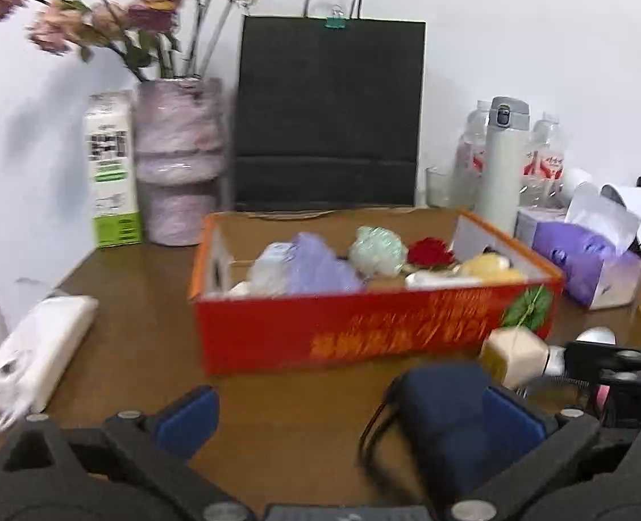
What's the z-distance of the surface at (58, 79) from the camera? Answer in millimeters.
582 mm or so.
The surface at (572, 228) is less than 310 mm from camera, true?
no
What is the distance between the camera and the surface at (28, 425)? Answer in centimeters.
Approximately 7.6 cm.
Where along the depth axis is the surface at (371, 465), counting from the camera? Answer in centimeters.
Depth: 24.0 cm.
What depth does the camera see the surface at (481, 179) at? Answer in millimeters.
596 mm or so.
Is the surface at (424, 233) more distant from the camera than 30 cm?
yes
